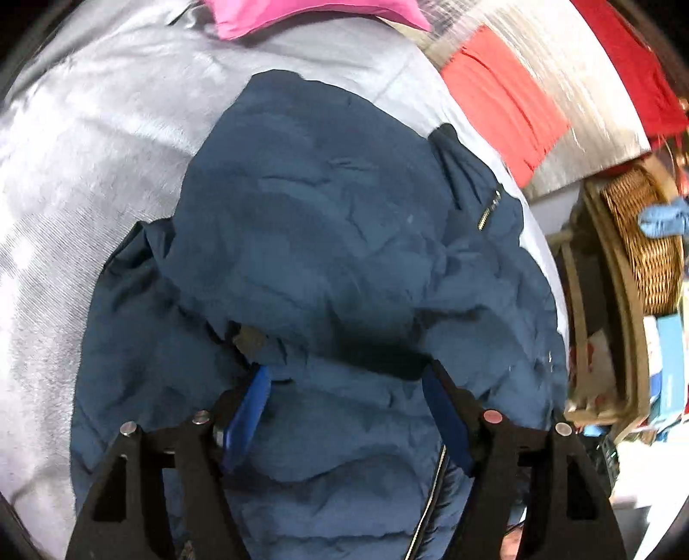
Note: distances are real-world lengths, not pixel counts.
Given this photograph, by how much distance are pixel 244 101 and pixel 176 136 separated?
0.172 feet

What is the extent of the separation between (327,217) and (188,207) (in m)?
0.06

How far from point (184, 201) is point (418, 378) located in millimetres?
143

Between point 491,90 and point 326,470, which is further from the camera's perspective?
point 491,90

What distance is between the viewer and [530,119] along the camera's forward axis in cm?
46.0

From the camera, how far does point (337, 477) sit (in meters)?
0.12

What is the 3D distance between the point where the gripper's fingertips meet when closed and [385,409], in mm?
42

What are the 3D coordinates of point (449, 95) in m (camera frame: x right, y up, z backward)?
(0.200, 0.378, -0.366)

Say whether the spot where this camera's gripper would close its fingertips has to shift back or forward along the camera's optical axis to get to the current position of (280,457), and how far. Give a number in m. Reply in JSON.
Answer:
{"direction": "back", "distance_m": 0.025}

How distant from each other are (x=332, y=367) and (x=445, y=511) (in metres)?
0.17

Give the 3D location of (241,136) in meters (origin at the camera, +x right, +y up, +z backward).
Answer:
(-0.051, 0.080, -0.108)

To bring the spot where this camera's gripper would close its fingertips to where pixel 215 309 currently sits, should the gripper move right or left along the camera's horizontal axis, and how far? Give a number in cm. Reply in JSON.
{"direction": "left", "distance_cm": 5.6}

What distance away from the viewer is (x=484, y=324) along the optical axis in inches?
5.49

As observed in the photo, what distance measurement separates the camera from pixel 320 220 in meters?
0.12

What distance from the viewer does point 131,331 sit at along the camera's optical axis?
3.41 inches

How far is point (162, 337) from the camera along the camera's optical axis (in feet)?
0.31

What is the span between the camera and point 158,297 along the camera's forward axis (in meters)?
0.10

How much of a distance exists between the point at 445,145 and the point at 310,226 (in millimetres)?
208

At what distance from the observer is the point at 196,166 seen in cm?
10.1

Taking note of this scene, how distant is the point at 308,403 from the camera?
0.401 ft

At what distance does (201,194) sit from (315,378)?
9.9 cm

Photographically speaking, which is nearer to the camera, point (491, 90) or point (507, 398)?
point (507, 398)

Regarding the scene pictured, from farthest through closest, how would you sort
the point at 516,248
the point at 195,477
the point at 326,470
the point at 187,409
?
the point at 516,248
the point at 326,470
the point at 187,409
the point at 195,477

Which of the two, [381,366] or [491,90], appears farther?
[491,90]

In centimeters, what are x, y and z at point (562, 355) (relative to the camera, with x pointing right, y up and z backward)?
(29.5, -8.2, -26.1)

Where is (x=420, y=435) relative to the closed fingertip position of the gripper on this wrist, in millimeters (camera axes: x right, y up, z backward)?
(51, -59, -24)

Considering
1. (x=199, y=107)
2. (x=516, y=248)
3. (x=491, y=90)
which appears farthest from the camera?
(x=491, y=90)
